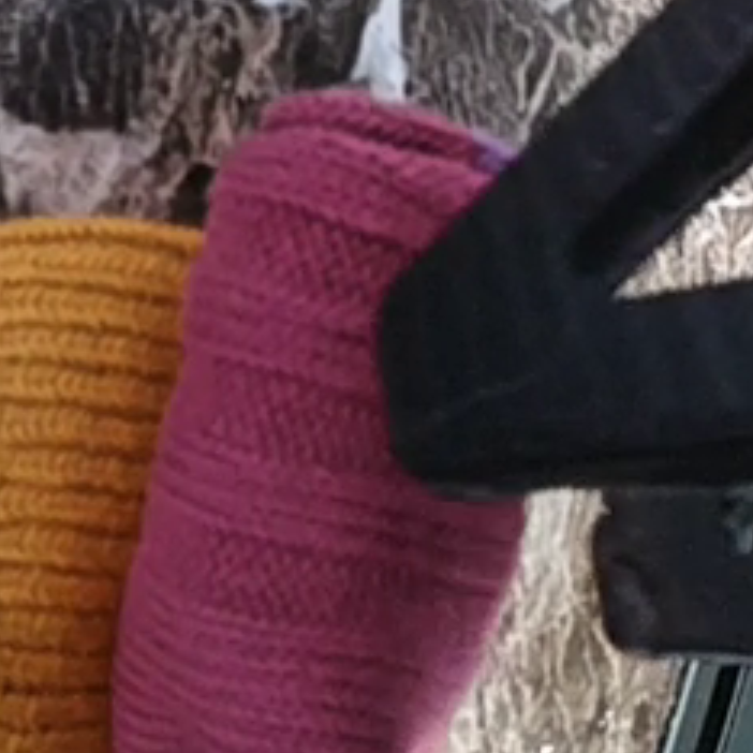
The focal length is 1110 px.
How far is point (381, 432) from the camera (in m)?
0.08
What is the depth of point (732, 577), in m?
0.09
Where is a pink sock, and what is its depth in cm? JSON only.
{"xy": [307, 619], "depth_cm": 7.8}
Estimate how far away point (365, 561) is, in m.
0.08
